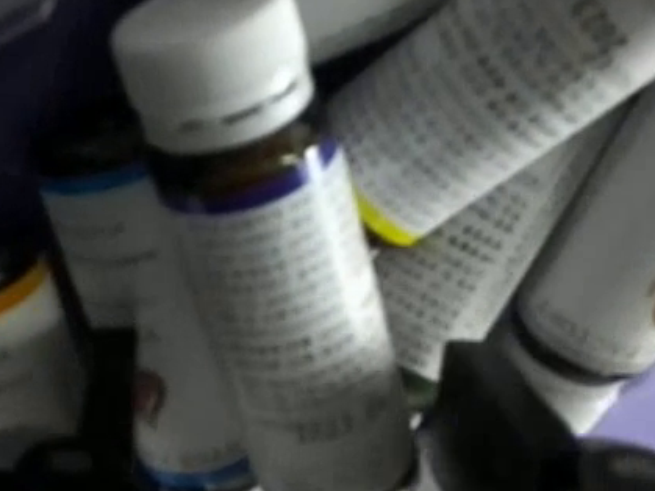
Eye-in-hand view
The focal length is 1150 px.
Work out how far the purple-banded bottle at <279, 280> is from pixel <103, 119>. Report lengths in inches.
1.3in
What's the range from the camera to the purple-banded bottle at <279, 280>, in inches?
5.5in
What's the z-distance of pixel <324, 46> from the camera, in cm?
14.5cm
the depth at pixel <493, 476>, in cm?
15.2cm
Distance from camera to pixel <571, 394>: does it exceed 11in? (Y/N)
N
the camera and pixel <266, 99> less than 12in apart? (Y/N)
Y
